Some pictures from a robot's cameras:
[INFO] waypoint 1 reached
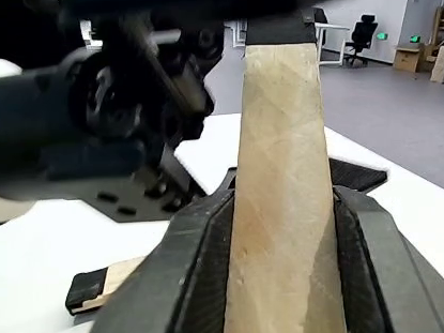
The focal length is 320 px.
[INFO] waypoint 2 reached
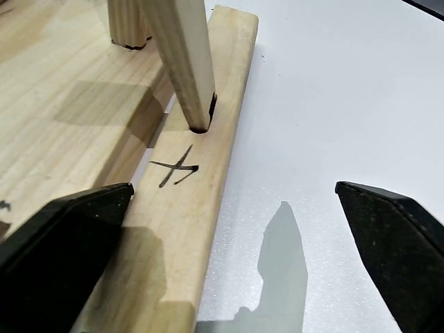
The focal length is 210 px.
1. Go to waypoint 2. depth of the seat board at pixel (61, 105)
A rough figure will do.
Around 113 mm.
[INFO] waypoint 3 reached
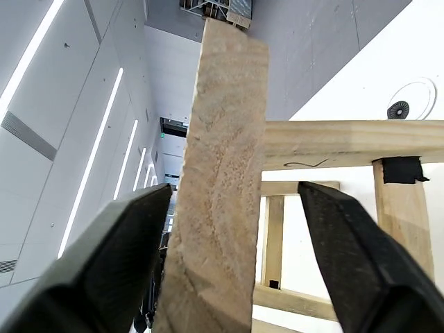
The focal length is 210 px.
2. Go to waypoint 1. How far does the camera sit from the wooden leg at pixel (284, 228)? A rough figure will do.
Around 87 mm.
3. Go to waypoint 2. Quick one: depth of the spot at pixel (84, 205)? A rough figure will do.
Around 67 mm.
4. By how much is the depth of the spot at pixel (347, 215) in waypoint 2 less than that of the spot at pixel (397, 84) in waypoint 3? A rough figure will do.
158 mm.
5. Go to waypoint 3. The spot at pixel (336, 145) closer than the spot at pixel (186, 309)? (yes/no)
No.
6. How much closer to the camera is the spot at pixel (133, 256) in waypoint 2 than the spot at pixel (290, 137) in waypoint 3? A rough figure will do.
23 mm.
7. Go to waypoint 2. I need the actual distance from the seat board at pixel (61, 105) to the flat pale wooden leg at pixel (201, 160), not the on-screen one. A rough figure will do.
Around 84 mm.
